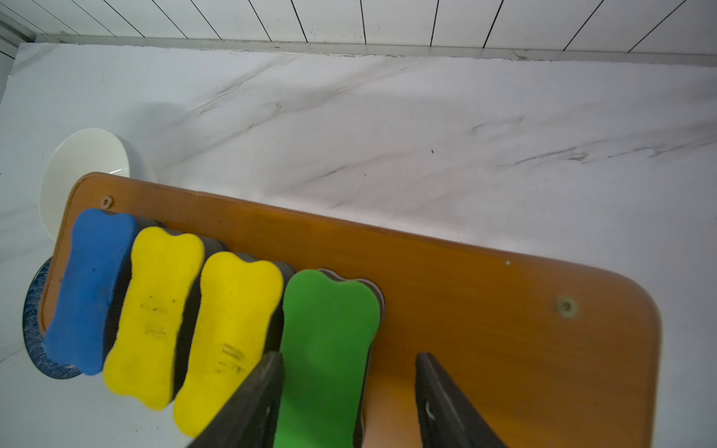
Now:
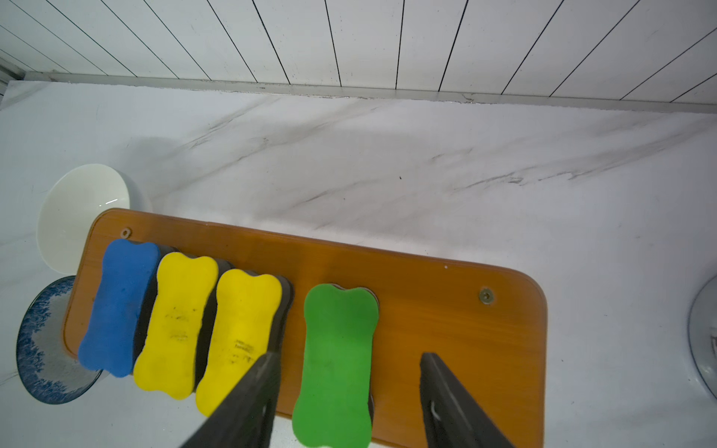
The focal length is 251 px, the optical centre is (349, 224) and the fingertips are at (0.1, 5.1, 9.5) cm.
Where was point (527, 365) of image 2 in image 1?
[620, 407]
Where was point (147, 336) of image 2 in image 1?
[119, 329]
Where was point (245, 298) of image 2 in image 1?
[236, 290]
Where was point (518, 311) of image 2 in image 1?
[613, 330]
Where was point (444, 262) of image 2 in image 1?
[506, 256]
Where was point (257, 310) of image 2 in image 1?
[251, 307]
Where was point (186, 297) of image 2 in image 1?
[165, 284]
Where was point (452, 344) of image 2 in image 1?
[508, 366]
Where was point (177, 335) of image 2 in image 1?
[153, 331]
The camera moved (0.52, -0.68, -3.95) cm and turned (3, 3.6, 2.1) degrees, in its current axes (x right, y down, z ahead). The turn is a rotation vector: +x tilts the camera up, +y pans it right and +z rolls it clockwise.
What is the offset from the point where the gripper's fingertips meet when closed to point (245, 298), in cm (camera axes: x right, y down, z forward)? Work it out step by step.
Match in image 1: (236, 290)
Lens distortion: small
With the camera's turn undone = (236, 290) rotated by (-3, -3.6, -2.1) degrees = (217, 311)
Shift in x = 217 − 245 = -28 px
Pixels from centre = 217 − 349 = -132 px
Depth = (focal length × move right − pixels from centre × move ahead) ÷ shift = (251 × 0.52 − (-132) × (-3.95)) ÷ (-28) = (130.52 − 521.4) ÷ (-28) = -390.88 ÷ (-28) = 14.0 cm
Right of the camera ≈ -5.7 cm
Down from the camera ≈ 3.8 cm
From the fingertips = (right, down, depth) − fingertips = (-5.7, 3.8, 14.0) − (0.1, 5.1, 9.5) = (-5.8, -1.3, 4.5) cm
Between the fingers? no
